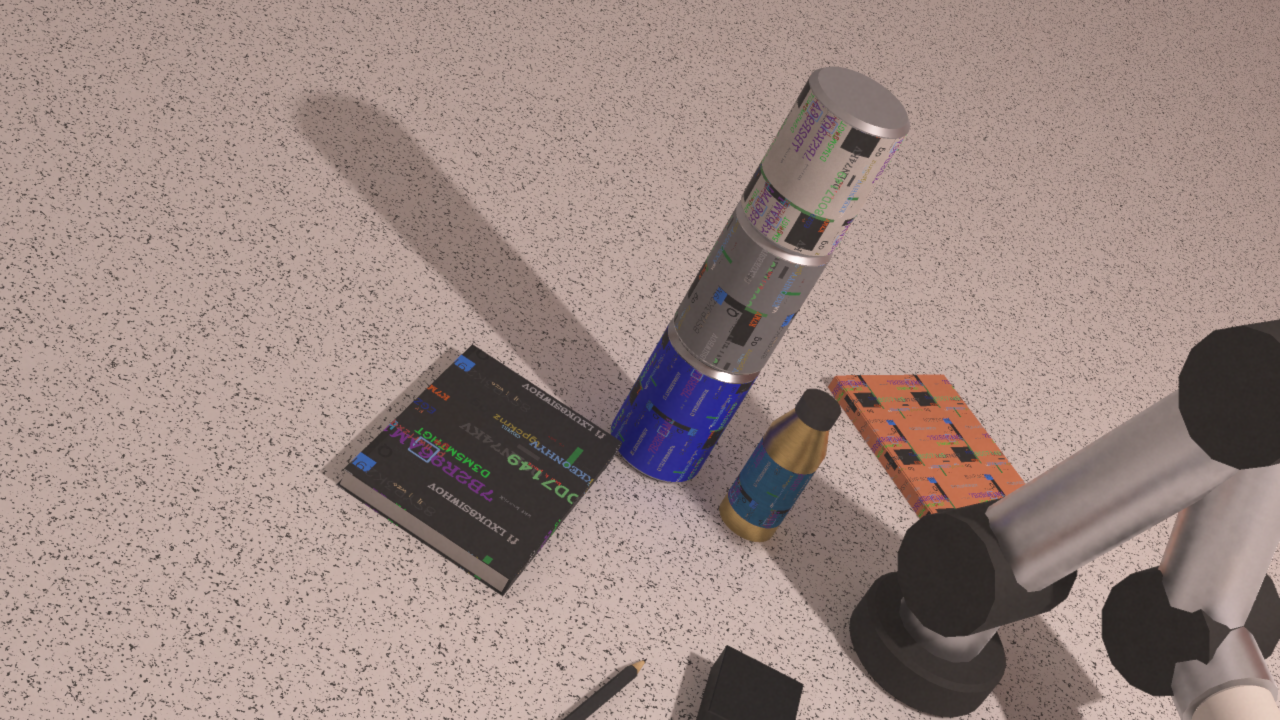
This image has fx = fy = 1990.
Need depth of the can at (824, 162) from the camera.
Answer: Roughly 1.28 metres from the viewpoint.
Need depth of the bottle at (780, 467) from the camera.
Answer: Roughly 1.41 metres from the viewpoint.
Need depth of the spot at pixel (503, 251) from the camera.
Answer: Roughly 1.59 metres from the viewpoint.
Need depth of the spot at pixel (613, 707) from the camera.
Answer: Roughly 1.26 metres from the viewpoint.
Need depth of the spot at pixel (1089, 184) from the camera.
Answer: Roughly 2.17 metres from the viewpoint.
